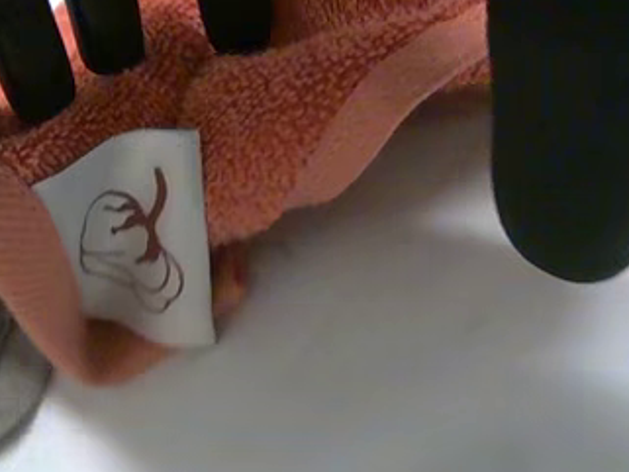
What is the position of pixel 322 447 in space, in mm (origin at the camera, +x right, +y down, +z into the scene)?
(1, 36, 134)

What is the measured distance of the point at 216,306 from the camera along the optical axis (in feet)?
0.535

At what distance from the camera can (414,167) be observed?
0.542ft

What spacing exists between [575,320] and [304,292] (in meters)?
0.053

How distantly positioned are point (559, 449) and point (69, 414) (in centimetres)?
10.4

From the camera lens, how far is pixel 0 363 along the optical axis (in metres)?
0.184

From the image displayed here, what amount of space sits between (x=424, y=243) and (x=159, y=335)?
56mm

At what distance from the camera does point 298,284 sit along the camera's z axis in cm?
16.0

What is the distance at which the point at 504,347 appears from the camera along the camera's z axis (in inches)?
5.13

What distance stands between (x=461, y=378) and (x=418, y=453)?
1.4 cm

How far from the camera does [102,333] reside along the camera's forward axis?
0.528 ft

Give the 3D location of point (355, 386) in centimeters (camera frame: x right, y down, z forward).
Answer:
(0.7, 2.7, 13.9)

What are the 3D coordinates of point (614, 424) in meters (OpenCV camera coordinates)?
(0.041, 0.026, 0.115)

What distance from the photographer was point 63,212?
140 millimetres

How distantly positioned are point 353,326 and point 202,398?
3.4 cm

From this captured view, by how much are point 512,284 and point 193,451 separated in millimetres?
66

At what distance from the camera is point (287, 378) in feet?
0.482

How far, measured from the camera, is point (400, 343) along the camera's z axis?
140mm
